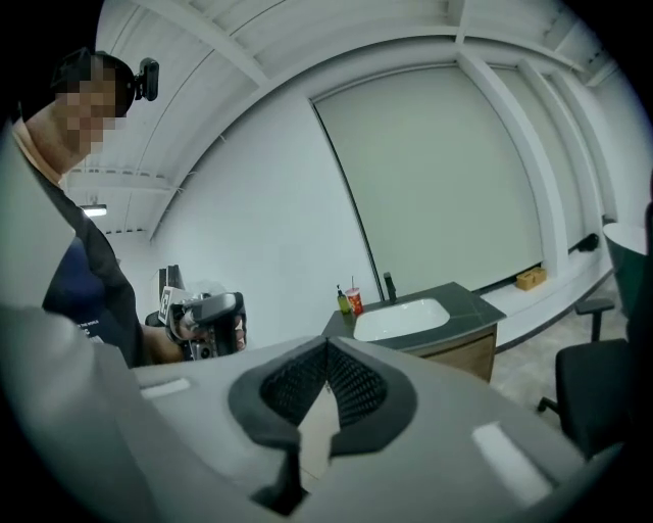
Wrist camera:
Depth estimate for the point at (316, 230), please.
About 40.7 inches.

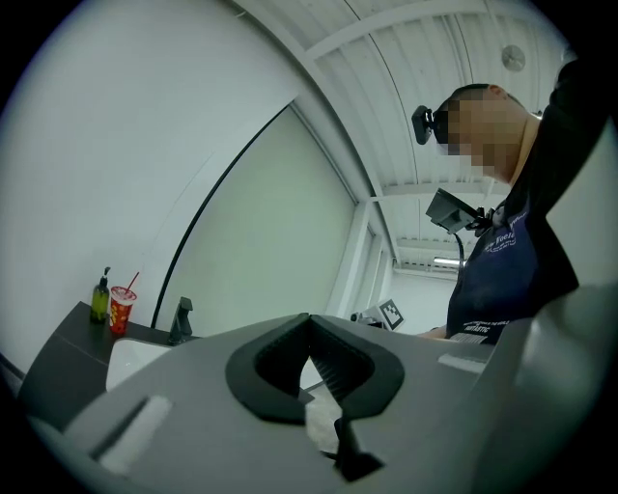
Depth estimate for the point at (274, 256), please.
About 40.1 inches.

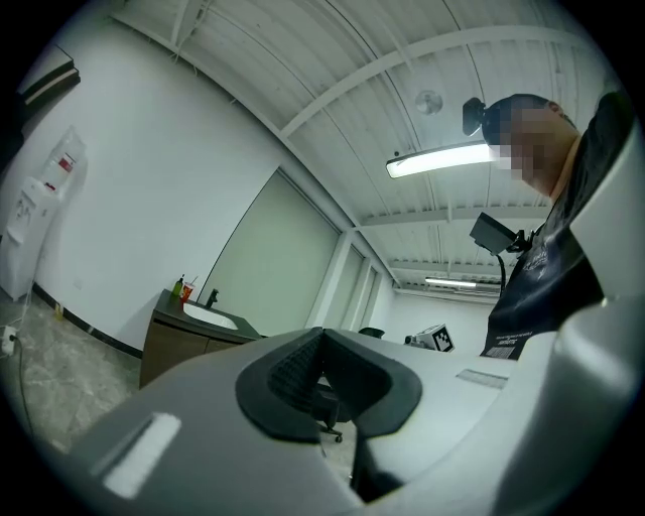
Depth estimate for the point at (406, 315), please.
About 136.2 inches.

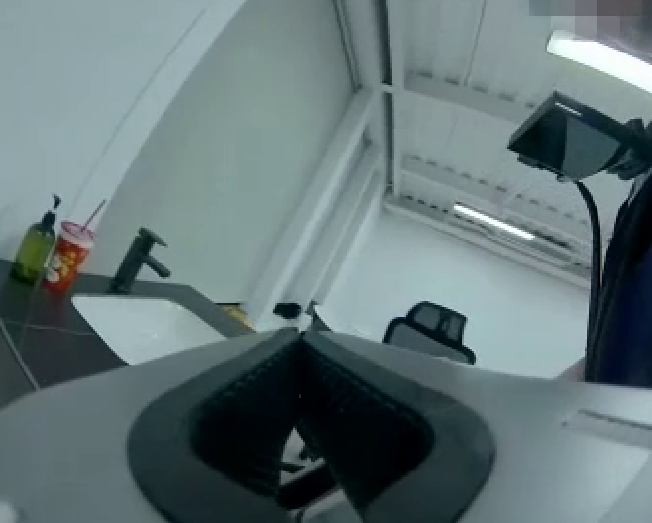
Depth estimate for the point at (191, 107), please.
About 34.7 inches.

